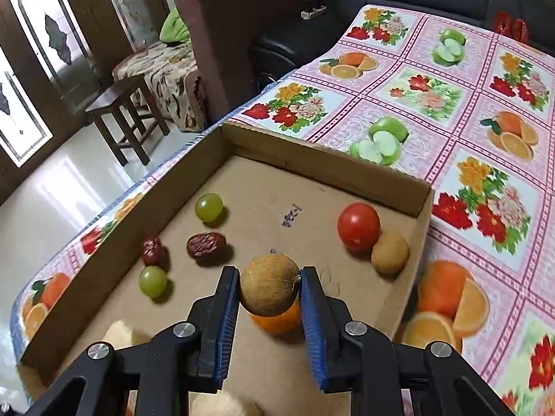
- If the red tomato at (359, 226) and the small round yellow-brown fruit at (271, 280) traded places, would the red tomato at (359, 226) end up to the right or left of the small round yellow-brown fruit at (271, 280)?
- Left.
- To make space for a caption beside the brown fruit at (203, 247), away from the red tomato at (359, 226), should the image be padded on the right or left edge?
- Left.
